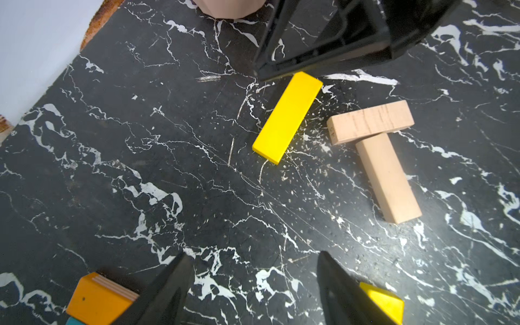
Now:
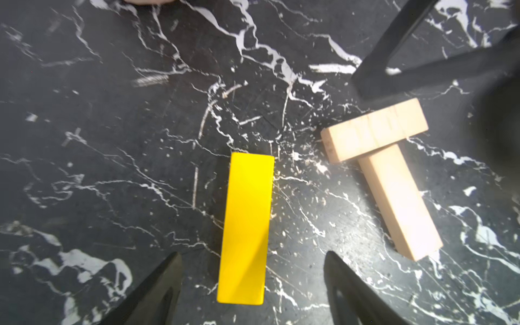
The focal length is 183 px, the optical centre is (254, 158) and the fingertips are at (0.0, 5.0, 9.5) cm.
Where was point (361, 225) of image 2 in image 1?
[355, 195]
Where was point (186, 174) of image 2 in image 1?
[226, 141]
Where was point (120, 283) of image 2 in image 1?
[174, 209]
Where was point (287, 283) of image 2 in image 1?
[291, 230]
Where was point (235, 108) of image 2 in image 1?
[264, 100]
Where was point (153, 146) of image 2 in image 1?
[206, 121]
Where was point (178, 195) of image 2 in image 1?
[219, 155]
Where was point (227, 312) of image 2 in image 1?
[245, 242]
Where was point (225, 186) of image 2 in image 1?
[252, 151]
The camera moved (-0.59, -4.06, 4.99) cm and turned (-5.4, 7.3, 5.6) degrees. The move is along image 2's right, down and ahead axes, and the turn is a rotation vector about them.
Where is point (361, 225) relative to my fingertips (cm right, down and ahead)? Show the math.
Same point in image 1: (355, 195)
Lens distortion: small
Without the rotation = (355, 195) rotated by (5.4, -7.3, -5.6) degrees = (328, 168)
Parallax in y = 168 - 225 = -57 px
Pixels from centre = 168 - 158 = 10 px
Depth = (focal length × move down - pixels from centre × move ahead) / parallax = (183 × (-4.06) - 10 × 4.99) / (-57) = (-742.98 - 49.9) / (-57) = -792.88 / (-57) = 13.9 cm
Right of the camera ≈ 8.2 cm
Down from the camera ≈ 4.8 cm
From the fingertips = (right, down, depth) - fingertips = (8.2, 4.8, 13.9) - (0.0, 5.0, 9.5) = (8.2, -0.2, 4.4) cm
Between the fingers? no
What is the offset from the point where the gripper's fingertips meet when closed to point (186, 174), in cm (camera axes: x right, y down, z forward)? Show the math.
Same point in image 1: (226, 141)
Lens distortion: small
Without the rotation = (226, 141) rotated by (5.4, -7.3, -5.6) degrees = (199, 127)
Parallax in y = 127 - 174 = -47 px
Pixels from centre = 127 - 158 = -31 px
Depth = (focal length × move down - pixels from centre × move ahead) / parallax = (183 × (-4.06) - (-31) × 4.99) / (-47) = (-742.98 - (-154.69)) / (-47) = -588.29 / (-47) = 12.5 cm
Right of the camera = (x - centre x) × depth / focal length = (186 - 254) × 12.5 / 183 = -4.6 cm
Down from the camera = (y - centre y) × depth / focal length = (174 - 158) × 12.5 / 183 = 1.1 cm
From the fingertips = (right, down, depth) - fingertips = (-4.6, 1.1, 12.5) - (0.0, 5.0, 9.5) = (-4.6, -3.9, 3.0) cm
Between the fingers? no
